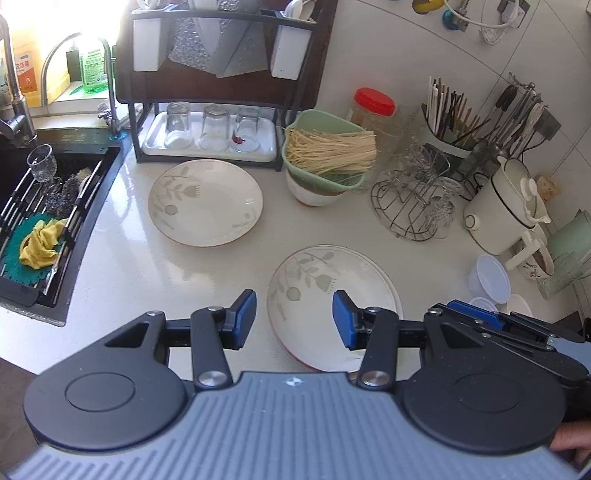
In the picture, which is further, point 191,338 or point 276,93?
point 276,93

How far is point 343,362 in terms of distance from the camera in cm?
33.7

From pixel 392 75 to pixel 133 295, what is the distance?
0.656m

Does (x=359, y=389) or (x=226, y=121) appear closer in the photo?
(x=359, y=389)

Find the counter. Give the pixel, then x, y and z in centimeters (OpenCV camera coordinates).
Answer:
(129, 259), at (-24.4, 3.9, 35.5)

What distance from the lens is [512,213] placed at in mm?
479

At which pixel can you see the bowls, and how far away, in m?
(318, 192), 0.433 m

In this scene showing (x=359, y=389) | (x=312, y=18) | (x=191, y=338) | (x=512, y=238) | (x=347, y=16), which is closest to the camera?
(x=359, y=389)

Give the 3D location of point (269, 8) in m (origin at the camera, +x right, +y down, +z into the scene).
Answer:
(-0.038, -0.324, 0.303)

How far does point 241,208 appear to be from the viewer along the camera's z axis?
0.452m

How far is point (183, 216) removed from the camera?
416mm

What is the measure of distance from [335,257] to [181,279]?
0.228 m

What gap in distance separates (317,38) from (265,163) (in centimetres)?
26.1

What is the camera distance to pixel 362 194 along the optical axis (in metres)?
0.562

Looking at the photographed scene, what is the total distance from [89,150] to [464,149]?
2.844 feet

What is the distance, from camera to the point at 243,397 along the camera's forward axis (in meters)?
0.053

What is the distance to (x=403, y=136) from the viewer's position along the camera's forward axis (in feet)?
1.767

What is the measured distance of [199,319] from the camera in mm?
92

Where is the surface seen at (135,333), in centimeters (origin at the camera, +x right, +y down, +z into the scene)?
(-5.4, 3.4, 7.8)
